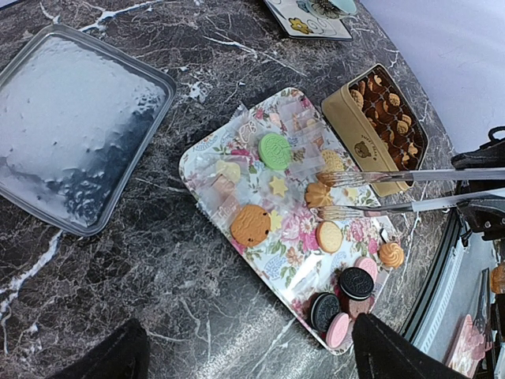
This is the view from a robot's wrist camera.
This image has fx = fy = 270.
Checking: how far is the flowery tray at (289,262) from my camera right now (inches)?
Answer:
around 11.2 inches
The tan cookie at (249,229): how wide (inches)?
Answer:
around 1.5 inches
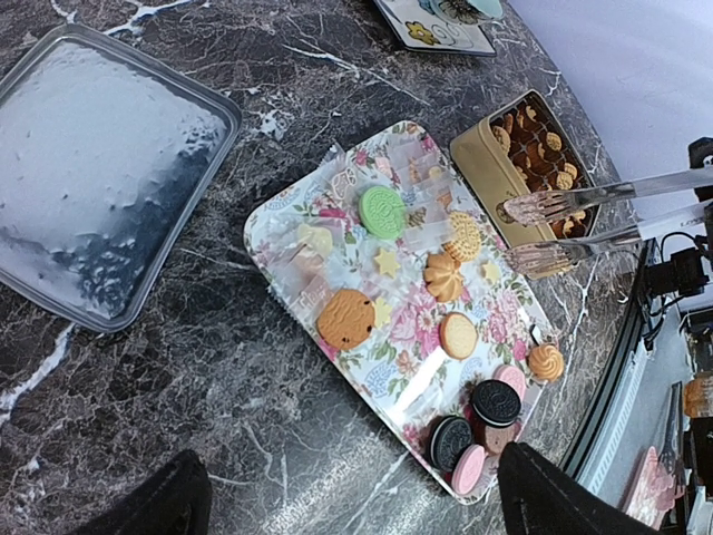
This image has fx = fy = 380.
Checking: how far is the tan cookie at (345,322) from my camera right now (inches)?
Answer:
around 10.3 inches
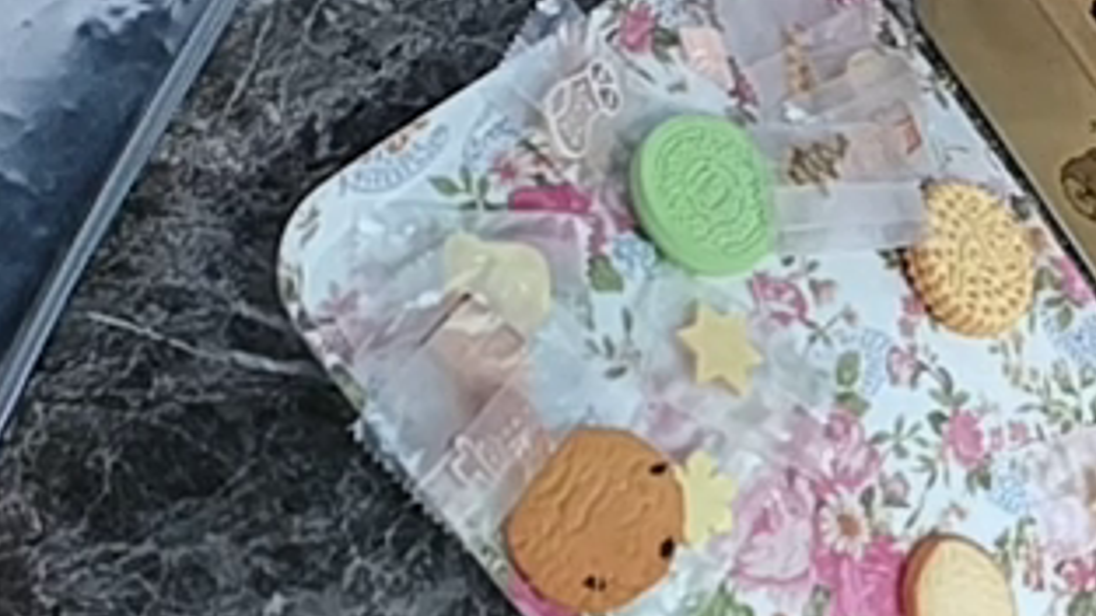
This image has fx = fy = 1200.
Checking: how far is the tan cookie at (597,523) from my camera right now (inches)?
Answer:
around 10.6 inches
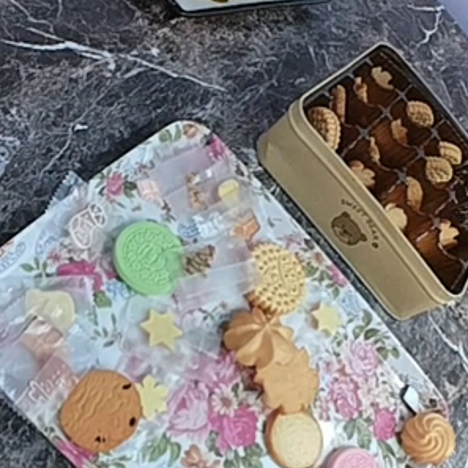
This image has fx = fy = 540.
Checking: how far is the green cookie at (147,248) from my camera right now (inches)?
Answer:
around 12.2 inches
